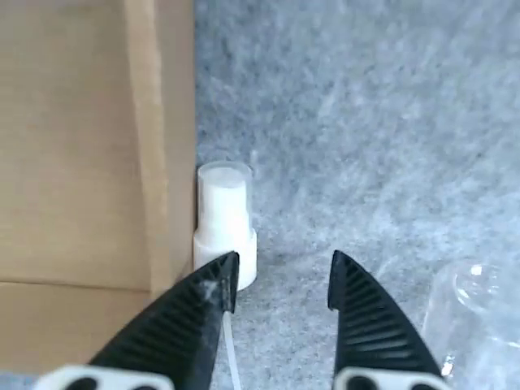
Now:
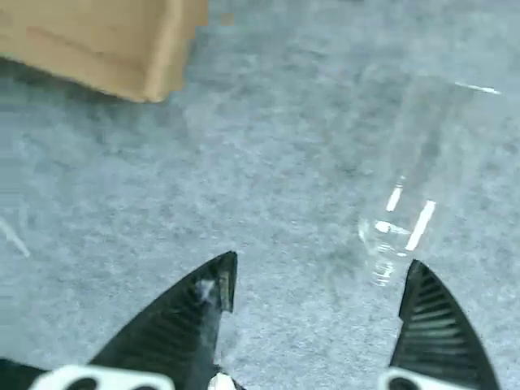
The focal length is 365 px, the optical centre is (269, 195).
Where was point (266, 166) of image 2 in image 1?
[280, 359]
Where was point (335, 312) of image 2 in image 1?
out of view
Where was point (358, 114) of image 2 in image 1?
hidden
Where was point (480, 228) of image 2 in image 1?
out of view
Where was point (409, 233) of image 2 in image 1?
out of view
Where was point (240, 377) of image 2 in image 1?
out of view
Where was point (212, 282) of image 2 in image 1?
on the gripper
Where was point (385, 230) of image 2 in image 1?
out of view
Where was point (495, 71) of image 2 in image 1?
out of view
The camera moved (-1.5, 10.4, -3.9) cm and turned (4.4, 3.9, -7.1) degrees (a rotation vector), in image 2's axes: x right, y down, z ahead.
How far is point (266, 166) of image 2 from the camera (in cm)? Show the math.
Match in image 1: (280, 359)
Lens distortion: small
Without the rotation = (280, 359) rotated by (-4.4, -3.9, 7.1) degrees = (232, 393)
Shift in y = 393 - 166 = 227 px
Pixels from centre = 393 - 195 = 198 px
Depth = (focal length * move down - pixels from centre * move ahead) / shift = (365 * 10.4 - 198 * (-3.9)) / 227 = (3796 - (-772.2)) / 227 = 4568.2 / 227 = 20.1 cm
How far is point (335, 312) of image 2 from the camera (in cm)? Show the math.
Match in image 1: out of view, so can't triangulate
Depth ≈ 24.1 cm
